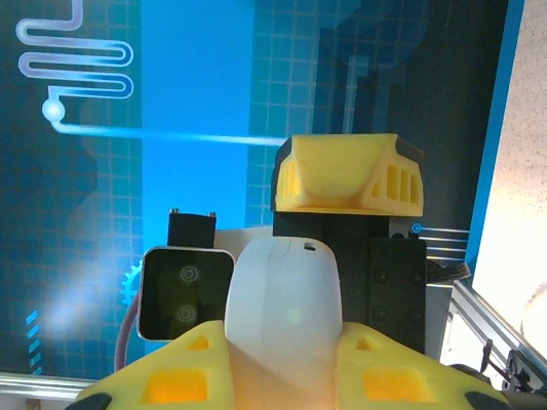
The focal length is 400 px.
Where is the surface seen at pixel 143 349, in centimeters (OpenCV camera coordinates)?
(-24.4, 27.0, 75.7)

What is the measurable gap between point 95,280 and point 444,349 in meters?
0.694

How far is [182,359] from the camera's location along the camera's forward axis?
0.075 m

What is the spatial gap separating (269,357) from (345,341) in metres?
0.016

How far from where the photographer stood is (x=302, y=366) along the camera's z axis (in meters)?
0.081

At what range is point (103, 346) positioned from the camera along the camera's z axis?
0.821m

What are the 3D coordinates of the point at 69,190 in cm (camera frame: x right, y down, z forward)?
(-37.9, -2.8, 74.7)

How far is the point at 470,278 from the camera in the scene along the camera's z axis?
0.703 metres

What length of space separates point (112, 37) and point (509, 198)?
0.689 m

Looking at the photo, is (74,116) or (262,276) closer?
(262,276)

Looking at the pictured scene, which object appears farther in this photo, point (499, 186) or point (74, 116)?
point (74, 116)

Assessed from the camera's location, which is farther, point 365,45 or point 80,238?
point 80,238

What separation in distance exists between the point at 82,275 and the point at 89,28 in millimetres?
455

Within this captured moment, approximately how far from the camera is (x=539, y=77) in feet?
1.743

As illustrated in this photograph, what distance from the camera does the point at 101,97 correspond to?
2.310 feet

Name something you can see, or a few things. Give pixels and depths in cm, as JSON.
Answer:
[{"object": "case", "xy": [281, 319], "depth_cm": 8.3}]

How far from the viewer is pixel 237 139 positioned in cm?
71.2

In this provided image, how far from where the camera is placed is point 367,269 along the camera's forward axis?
16.6 centimetres
